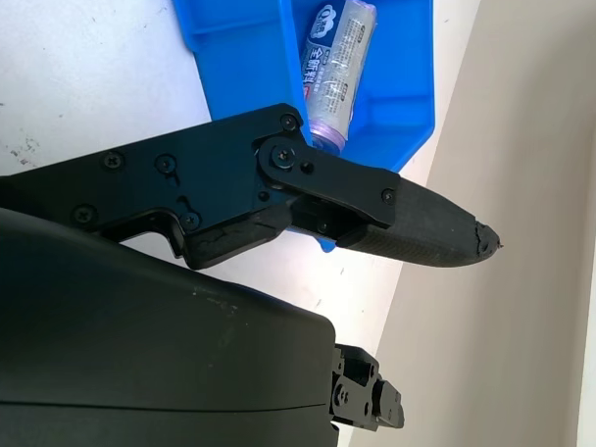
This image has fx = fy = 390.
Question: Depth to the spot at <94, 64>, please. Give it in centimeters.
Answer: Roughly 18.5 centimeters.

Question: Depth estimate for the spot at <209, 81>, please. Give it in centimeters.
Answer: About 23.1 centimeters from the camera.

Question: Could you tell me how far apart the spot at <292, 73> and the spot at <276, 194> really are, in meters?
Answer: Looks like 0.139 meters.

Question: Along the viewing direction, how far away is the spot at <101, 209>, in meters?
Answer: About 0.068 meters from the camera.

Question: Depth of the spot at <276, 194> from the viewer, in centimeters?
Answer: The camera is 7.9 centimeters from the spot at <276, 194>.

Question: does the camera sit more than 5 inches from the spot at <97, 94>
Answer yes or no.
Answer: Yes

